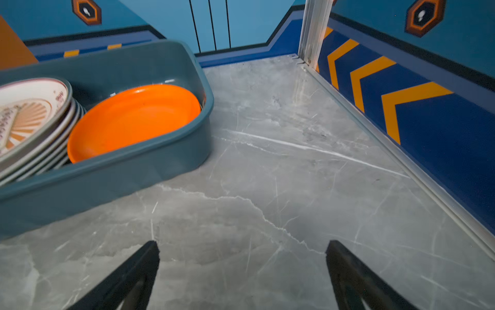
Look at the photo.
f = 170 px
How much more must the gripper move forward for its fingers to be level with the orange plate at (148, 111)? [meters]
0.189
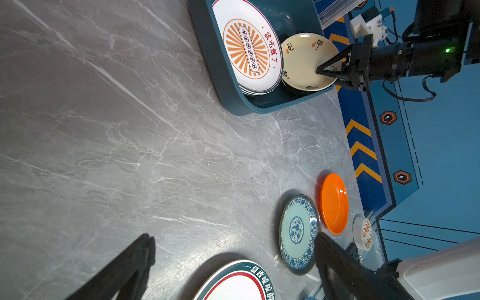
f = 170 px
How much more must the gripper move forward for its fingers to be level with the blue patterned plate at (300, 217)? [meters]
0.220
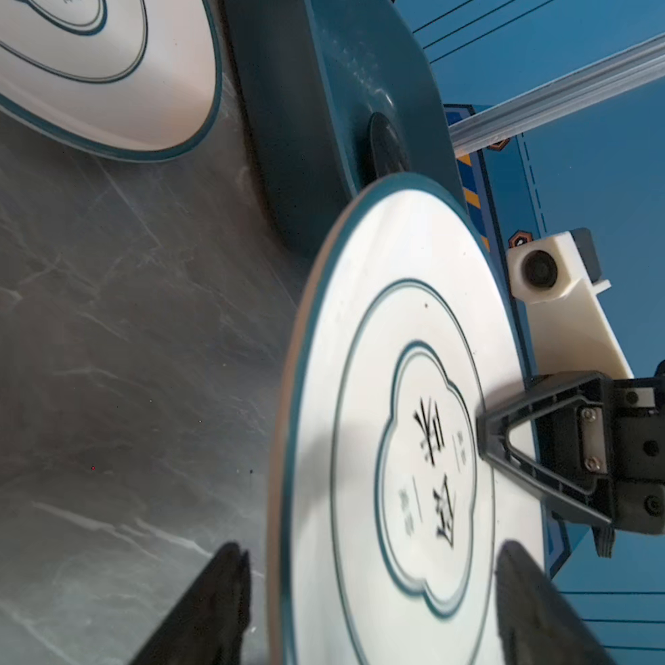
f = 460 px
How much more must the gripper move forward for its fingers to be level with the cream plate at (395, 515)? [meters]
0.026
